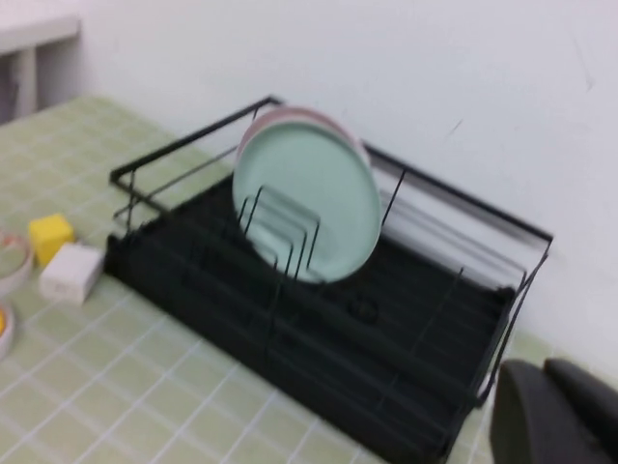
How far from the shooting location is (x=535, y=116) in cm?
67.0

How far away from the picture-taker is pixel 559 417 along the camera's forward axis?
0.297ft

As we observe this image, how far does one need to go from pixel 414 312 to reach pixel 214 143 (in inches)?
15.17

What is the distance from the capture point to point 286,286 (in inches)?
21.55

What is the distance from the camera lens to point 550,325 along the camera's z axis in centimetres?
78.0

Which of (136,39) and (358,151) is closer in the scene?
(358,151)

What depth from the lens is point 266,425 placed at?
0.560 m

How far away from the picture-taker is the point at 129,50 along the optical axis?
937 millimetres

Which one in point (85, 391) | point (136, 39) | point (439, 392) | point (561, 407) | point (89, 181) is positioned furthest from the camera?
point (136, 39)

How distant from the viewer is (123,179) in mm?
767

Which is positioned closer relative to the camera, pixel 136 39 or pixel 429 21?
pixel 429 21

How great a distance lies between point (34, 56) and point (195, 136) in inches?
18.24

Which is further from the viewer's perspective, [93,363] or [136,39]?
[136,39]

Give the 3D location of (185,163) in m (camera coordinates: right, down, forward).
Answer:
(-0.168, -0.112, 0.813)

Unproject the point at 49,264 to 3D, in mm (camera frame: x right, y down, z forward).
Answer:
(-262, 20, 602)

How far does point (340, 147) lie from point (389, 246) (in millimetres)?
195

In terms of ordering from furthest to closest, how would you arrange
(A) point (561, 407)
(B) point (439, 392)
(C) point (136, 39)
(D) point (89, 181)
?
(C) point (136, 39) > (D) point (89, 181) > (B) point (439, 392) > (A) point (561, 407)

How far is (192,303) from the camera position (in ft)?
1.981

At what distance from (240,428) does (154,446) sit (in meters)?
0.079

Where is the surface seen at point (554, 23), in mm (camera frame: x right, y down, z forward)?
(258, -231, 617)

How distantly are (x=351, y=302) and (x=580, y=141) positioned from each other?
0.313 meters

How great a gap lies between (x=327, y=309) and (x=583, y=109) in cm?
36.7

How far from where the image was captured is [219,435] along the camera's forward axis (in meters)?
0.540
